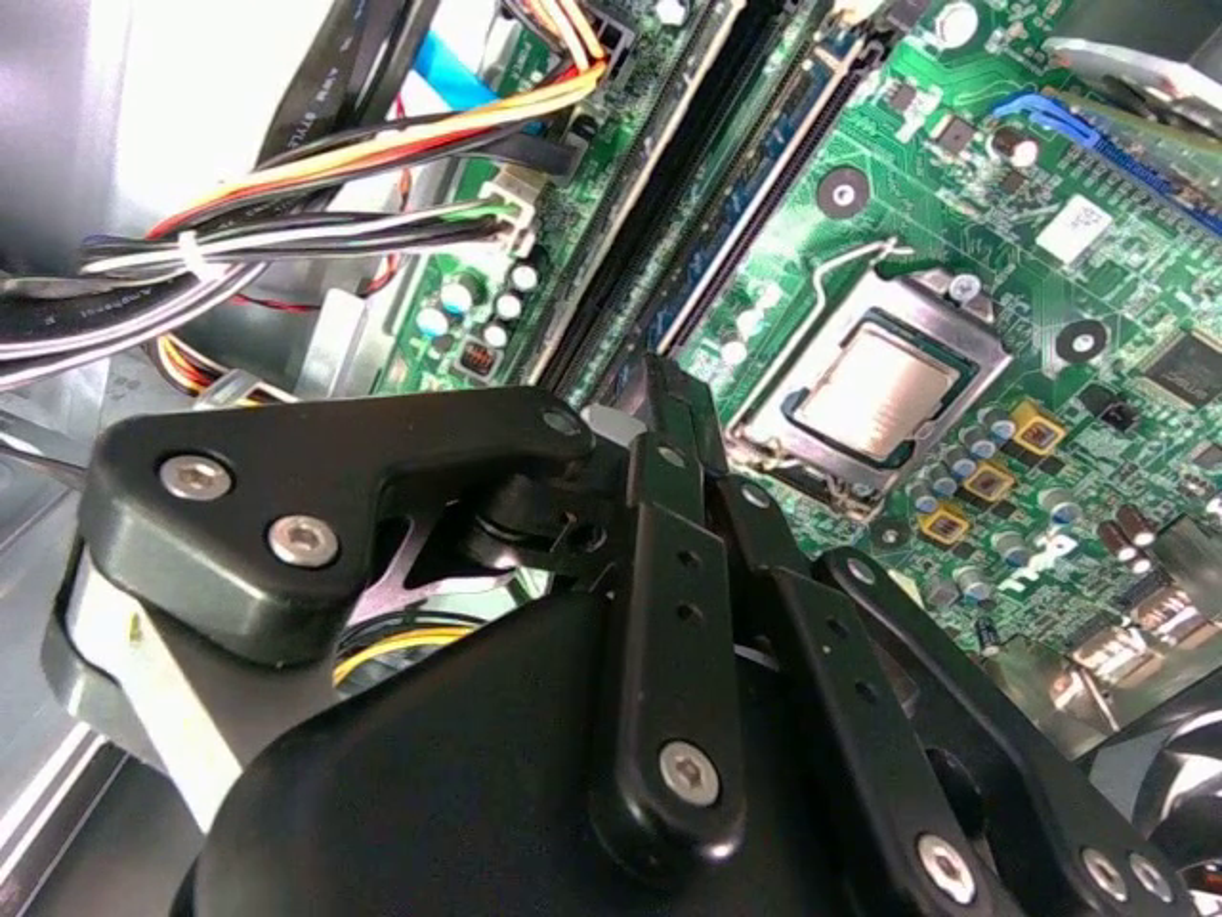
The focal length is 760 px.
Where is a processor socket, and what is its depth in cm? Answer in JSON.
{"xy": [846, 419], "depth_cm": 20.3}
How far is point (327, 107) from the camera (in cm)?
12.5
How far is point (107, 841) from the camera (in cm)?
20.2
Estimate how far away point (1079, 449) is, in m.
0.209
